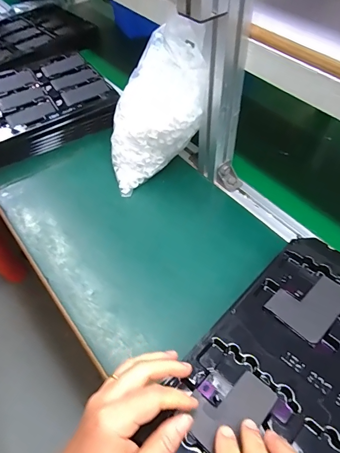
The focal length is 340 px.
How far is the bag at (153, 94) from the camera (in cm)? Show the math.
Endpoints: (203, 26), (120, 193)
Actual span ≈ 28.0 cm
Span in the image = √((203 − 120)² + (193 − 26)²) = 186 px
Distance from the camera = focal length × actual span / span in the image = 340 × 28.0 / 186 = 51.2 cm
